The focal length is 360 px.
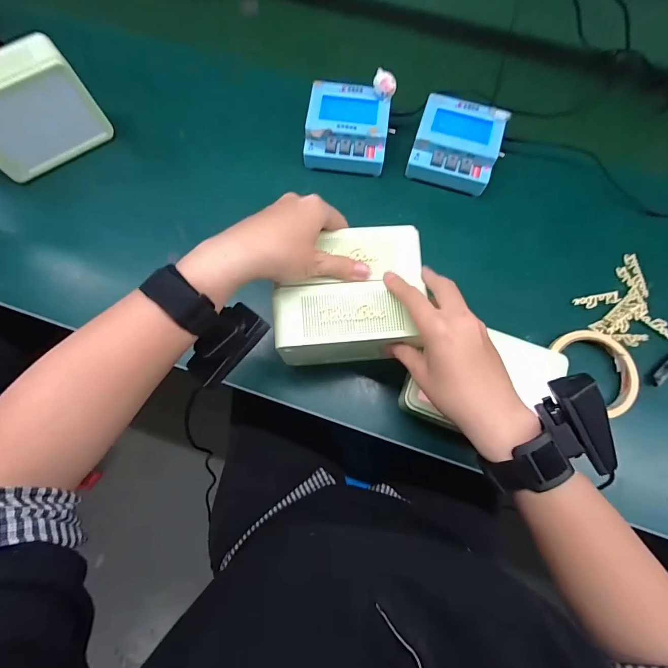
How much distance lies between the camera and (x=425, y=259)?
1.666 ft

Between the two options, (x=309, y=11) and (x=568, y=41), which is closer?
(x=568, y=41)

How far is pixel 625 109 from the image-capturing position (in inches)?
20.60

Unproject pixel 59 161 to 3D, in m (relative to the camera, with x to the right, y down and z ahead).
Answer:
(-0.356, -0.223, 0.462)

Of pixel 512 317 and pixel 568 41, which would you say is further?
pixel 568 41

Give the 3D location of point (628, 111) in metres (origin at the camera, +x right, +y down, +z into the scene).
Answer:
(0.433, -0.327, 0.525)

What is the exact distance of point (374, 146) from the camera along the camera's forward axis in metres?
0.45

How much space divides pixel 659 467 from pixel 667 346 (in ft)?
0.45

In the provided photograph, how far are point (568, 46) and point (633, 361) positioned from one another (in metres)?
0.47

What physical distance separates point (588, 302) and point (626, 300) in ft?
0.16

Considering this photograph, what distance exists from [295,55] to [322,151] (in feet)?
1.03

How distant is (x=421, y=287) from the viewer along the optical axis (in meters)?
0.32

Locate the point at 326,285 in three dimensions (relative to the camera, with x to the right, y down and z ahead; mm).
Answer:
(-7, -44, 320)

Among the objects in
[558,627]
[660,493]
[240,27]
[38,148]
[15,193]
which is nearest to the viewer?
[558,627]

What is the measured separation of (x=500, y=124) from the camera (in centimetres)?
44.1

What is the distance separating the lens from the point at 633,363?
0.38m

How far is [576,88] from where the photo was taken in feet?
1.75

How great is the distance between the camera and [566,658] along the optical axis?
0.595 feet

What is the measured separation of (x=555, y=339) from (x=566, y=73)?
1.414ft

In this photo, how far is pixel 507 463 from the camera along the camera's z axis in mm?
250

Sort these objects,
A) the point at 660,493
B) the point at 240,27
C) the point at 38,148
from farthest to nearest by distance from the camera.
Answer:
the point at 240,27, the point at 38,148, the point at 660,493

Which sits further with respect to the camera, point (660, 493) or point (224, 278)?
point (660, 493)

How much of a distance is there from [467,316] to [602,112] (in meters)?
0.50
